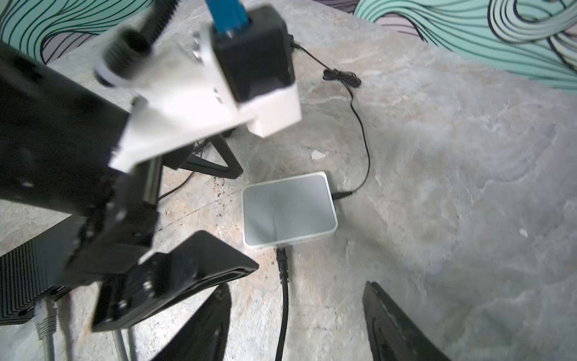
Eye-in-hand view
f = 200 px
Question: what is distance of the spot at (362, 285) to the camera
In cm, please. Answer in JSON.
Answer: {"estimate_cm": 21.3}

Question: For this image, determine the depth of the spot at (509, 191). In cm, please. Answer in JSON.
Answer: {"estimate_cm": 24.9}

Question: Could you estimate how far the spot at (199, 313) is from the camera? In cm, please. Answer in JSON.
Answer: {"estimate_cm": 7.7}

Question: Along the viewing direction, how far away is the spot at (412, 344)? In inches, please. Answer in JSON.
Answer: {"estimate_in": 2.4}

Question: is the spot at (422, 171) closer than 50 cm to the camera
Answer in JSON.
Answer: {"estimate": true}

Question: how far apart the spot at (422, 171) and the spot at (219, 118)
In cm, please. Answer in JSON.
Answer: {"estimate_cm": 26.7}

